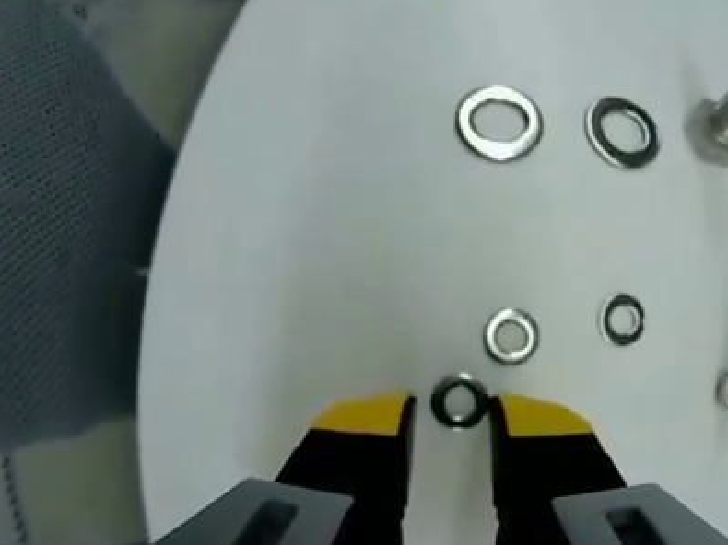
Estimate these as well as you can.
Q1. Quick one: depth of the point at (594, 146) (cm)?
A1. ~12.9 centimeters.

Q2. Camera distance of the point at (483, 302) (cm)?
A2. ~12.8 centimeters.

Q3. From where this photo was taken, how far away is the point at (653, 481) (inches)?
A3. ~4.0 inches.

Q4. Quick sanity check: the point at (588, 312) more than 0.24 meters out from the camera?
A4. No.

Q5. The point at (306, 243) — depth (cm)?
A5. ~14.5 centimeters.

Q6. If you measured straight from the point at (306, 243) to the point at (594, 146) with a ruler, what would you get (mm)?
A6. ~119 millimeters.

